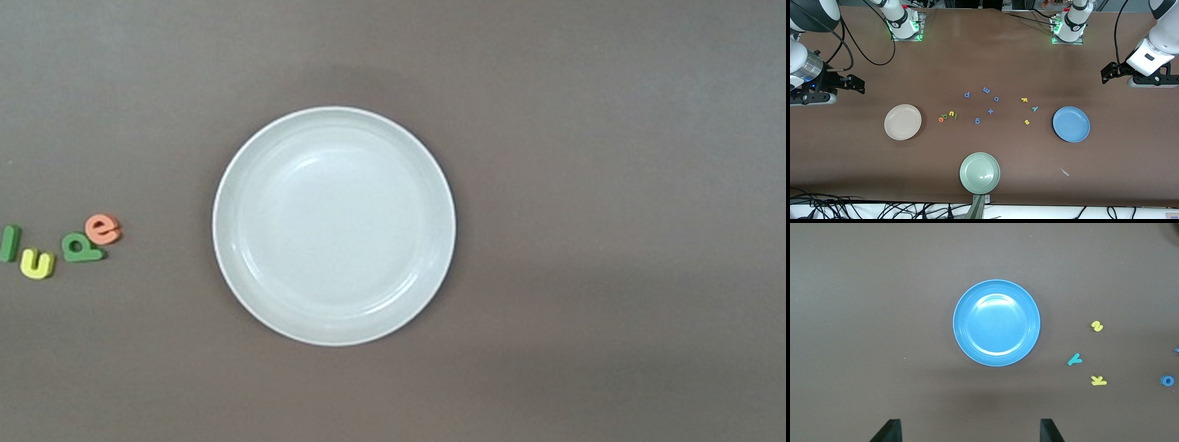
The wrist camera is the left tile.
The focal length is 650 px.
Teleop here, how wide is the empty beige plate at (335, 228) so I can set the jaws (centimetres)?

About 20.0 centimetres, judging by the image.

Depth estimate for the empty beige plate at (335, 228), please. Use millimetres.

Close to 553 millimetres.

